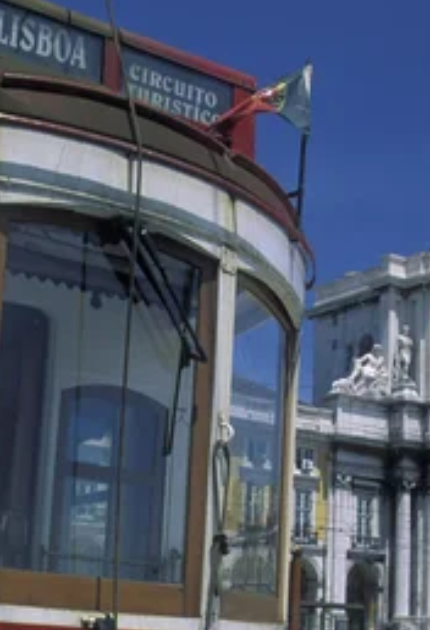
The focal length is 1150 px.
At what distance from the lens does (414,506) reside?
67.2 metres

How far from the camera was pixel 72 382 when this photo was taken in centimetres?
353

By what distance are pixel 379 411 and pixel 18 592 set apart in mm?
67070

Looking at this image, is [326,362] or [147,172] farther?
[326,362]

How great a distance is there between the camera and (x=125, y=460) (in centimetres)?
363

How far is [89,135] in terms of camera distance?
11.7ft

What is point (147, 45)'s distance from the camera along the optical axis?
434 centimetres

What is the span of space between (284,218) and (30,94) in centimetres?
112

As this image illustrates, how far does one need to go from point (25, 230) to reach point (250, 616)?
1.48 metres

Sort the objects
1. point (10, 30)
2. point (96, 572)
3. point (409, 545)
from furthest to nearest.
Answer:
point (409, 545), point (10, 30), point (96, 572)

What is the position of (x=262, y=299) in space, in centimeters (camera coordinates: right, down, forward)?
(17, -5, 406)

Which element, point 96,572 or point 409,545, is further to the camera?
point 409,545

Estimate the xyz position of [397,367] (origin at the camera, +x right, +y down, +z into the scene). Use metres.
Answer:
(11.09, 3.23, 70.34)

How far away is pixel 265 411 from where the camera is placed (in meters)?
4.14

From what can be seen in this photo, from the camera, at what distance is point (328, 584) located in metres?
62.5

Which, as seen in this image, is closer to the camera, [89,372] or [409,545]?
[89,372]

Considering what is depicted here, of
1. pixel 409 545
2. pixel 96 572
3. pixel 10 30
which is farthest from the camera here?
pixel 409 545

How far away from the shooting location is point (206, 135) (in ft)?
13.0

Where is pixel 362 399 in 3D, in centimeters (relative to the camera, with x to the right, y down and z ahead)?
(880, 503, 6840)

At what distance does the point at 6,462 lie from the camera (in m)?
3.28

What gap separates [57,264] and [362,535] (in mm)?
64269

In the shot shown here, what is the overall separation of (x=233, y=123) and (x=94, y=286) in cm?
117

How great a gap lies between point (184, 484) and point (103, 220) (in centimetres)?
86
